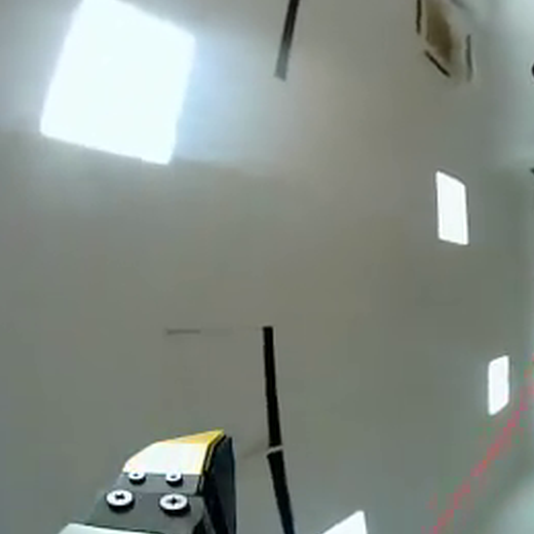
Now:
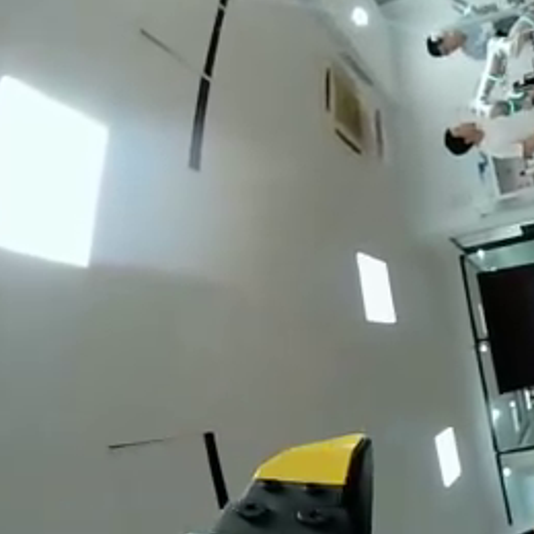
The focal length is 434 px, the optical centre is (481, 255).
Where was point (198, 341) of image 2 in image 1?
[268, 241]
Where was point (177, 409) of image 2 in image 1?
[240, 304]
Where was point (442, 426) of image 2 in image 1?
[497, 354]
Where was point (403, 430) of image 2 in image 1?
[456, 354]
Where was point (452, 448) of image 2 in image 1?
[504, 378]
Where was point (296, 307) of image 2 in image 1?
[369, 217]
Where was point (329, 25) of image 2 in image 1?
out of view
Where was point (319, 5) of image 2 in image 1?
out of view
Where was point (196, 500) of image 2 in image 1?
[245, 392]
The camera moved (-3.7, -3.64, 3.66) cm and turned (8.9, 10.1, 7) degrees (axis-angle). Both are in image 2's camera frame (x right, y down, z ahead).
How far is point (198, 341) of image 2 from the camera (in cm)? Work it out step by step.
Same point in image 1: (268, 241)
Lens distortion: too large to triangulate
Depth ≈ 162.6 cm
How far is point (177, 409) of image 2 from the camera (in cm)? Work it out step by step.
Same point in image 1: (240, 304)
Lens distortion: too large to triangulate
Depth ≈ 139.2 cm
